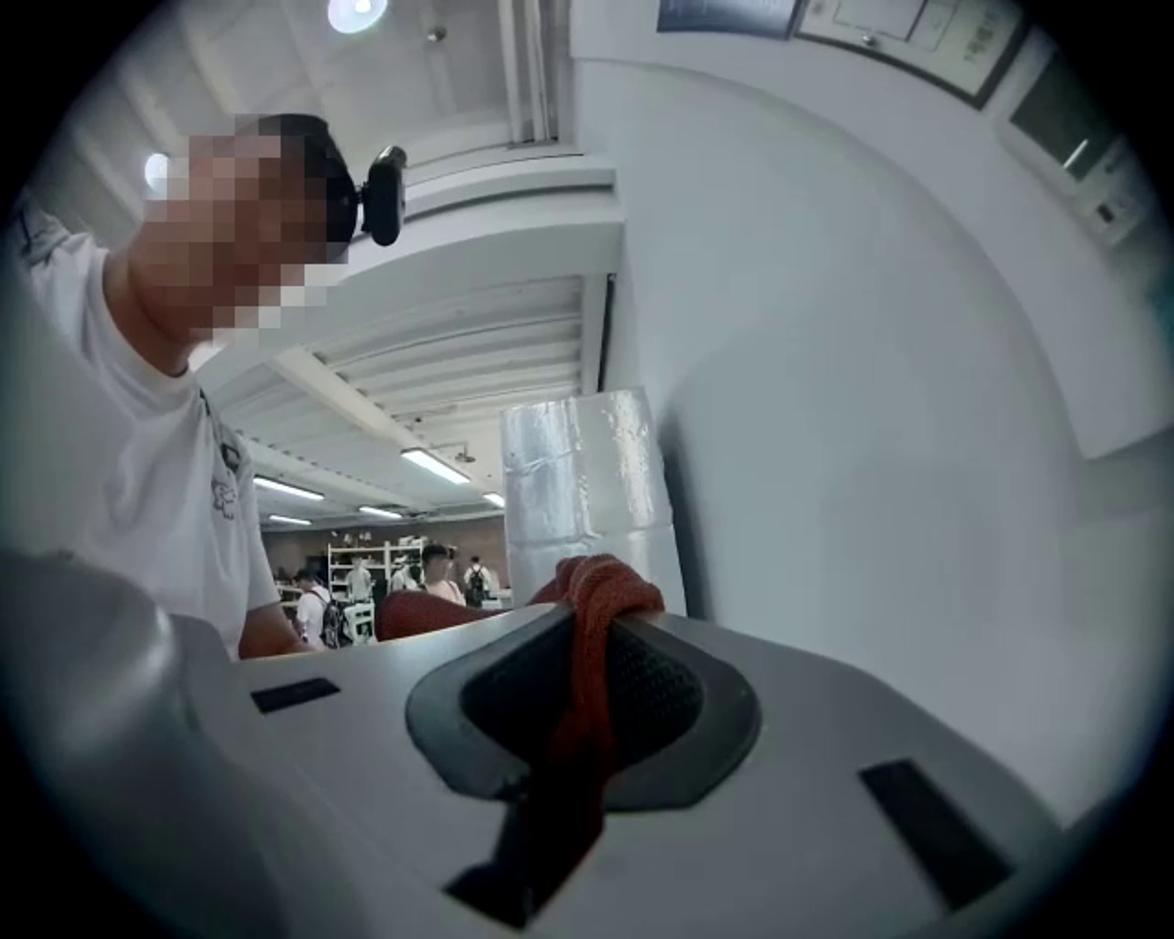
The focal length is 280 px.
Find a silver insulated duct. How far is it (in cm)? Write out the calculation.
Pixel: (578, 486)
Endpoints: (502, 522), (667, 499)
Apparent size = sqrt((667 - 502)**2 + (522 - 499)**2) = 167 px
Real size ~ 35.5 cm
Depth = focal length * real size / apparent size = 280 * 35.5 / 167 = 59.5 cm
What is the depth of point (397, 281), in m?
0.860
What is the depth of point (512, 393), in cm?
229.6
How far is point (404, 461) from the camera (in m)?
3.223
